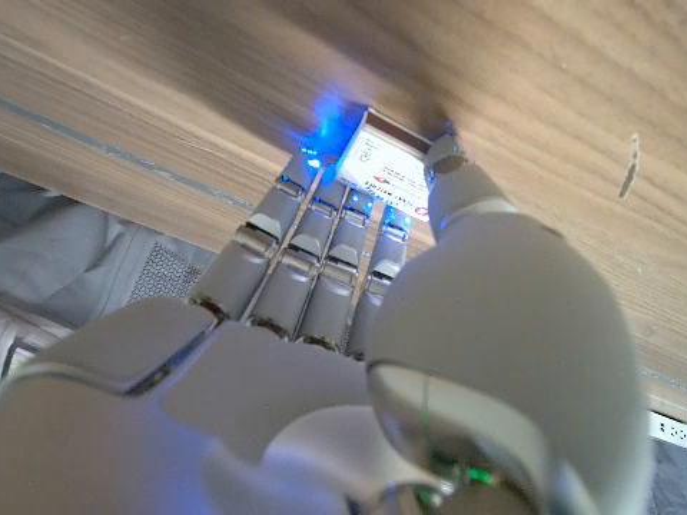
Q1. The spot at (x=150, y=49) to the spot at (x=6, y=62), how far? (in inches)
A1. 4.6 inches

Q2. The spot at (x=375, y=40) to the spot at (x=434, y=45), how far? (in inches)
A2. 0.8 inches

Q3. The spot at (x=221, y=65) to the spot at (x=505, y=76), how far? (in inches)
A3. 4.4 inches

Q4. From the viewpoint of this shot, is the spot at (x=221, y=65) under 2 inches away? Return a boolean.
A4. False

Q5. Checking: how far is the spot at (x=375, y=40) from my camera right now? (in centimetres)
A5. 10.8 centimetres

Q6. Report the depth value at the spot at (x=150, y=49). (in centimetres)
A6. 14.3 centimetres

